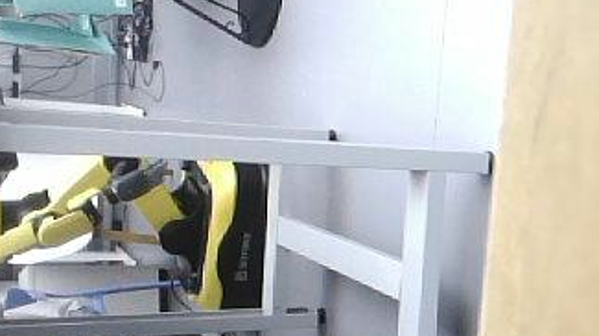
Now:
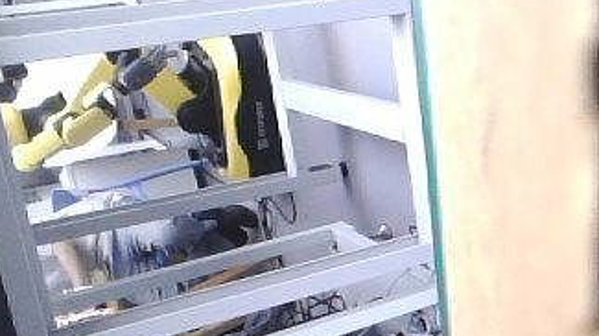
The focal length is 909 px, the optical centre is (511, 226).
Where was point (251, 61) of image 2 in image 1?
[250, 191]
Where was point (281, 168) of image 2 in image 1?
[255, 304]
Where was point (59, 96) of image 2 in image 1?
[44, 194]
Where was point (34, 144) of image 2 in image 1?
[5, 238]
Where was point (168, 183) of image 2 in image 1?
[131, 301]
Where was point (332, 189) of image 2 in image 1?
[305, 335]
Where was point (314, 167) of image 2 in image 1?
[291, 308]
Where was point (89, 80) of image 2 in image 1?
[79, 183]
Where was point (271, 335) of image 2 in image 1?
out of view
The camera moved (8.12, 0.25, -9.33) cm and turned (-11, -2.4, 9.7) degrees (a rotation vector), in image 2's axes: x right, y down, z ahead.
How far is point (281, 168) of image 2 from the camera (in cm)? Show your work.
In image 1: (255, 304)
Lens distortion: small
With the camera's turn undone = (255, 304) rotated by (11, 2.4, -9.7) degrees = (298, 168)
Parallax in x = 298 − 281 = 17 px
Pixels from centre = 298 − 511 = -213 px
Depth = (focal length × move right − pixels from centre × move ahead) ÷ parallax = (909 × 8.12 − (-213) × (-9.33)) ÷ 17 = (7381.08 − 1987.29) ÷ 17 = 5393.79 ÷ 17 = 317.3 cm
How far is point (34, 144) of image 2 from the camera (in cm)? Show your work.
In image 1: (5, 238)
Lens distortion: too large to triangulate
Estimated depth ≈ 332.8 cm
